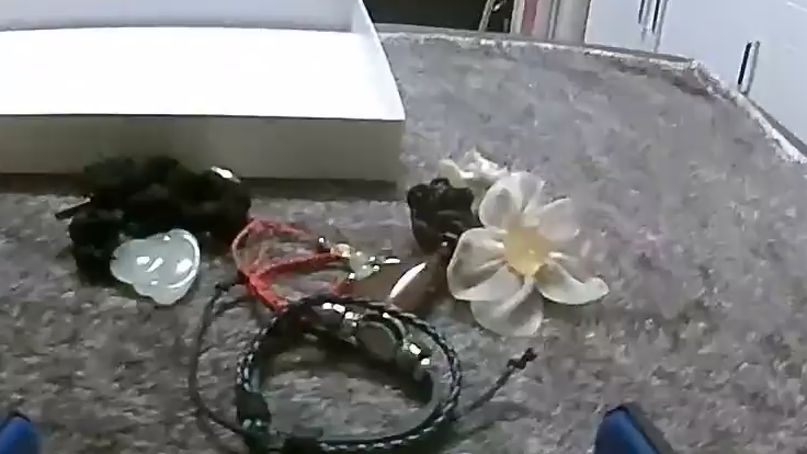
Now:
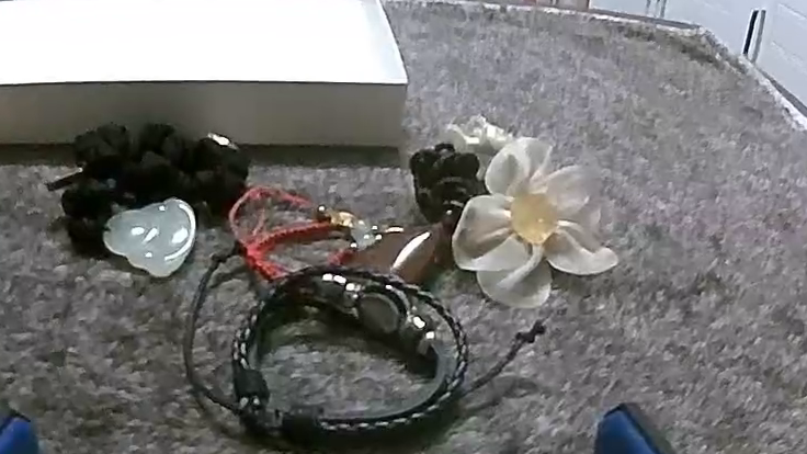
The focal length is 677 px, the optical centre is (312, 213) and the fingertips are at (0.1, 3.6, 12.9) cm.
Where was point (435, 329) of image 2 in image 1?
[431, 355]
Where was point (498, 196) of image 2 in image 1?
[491, 229]
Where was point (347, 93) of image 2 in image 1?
[345, 128]
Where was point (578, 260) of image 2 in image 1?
[569, 290]
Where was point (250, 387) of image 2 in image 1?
[252, 410]
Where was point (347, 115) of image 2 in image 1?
[345, 150]
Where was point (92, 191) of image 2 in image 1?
[100, 220]
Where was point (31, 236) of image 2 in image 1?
[39, 263]
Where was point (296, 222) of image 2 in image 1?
[297, 253]
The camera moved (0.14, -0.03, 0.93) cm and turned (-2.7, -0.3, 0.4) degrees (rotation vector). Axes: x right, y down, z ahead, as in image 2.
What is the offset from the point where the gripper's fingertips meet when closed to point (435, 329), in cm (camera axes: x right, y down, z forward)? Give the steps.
Match in image 1: (431, 355)
Lens distortion: small
With the camera's turn undone = (431, 355) rotated by (2.7, 0.3, -0.4) degrees = (434, 321)
Parallax in y = 321 - 329 = -8 px, too small to triangulate
Depth ≈ 20.3 cm
Right of the camera ≈ 3.8 cm
Down from the camera ≈ 3.6 cm
From the fingertips = (right, down, depth) - fingertips = (3.8, 3.6, 20.3) - (0.1, 3.6, 12.9) = (3.7, 0.0, 7.4) cm
Between the fingers? no
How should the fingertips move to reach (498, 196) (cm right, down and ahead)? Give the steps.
Match in image 1: (491, 229)
Lens distortion: small
With the camera's turn undone = (491, 229) rotated by (2.7, 0.3, -0.4) degrees = (495, 196)
Parallax in x = 495 - 498 = -3 px, too small to triangulate
Depth ≈ 24.2 cm
Right of the camera ≈ 6.8 cm
Down from the camera ≈ -0.6 cm
From the fingertips = (right, down, depth) - fingertips = (6.8, -0.6, 24.2) - (0.1, 3.6, 12.9) = (6.7, -4.2, 11.3) cm
Between the fingers? no
